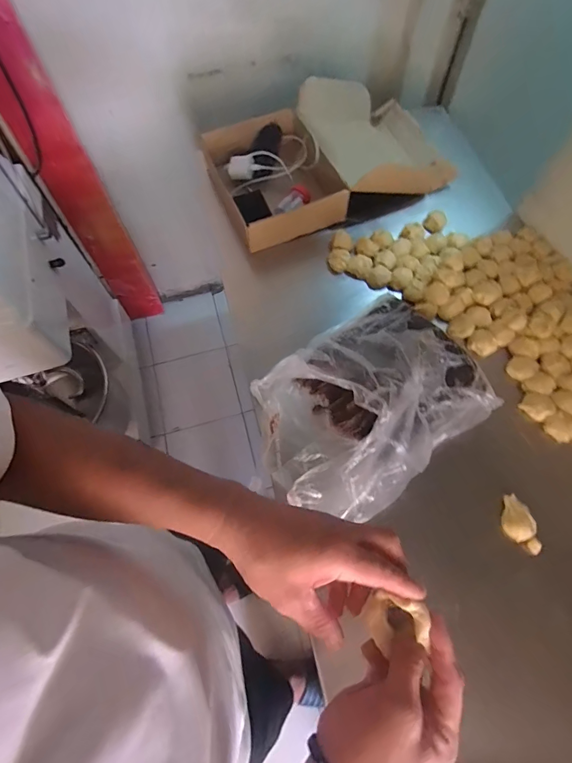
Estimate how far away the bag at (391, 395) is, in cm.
55.1
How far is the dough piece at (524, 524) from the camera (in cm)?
53.9
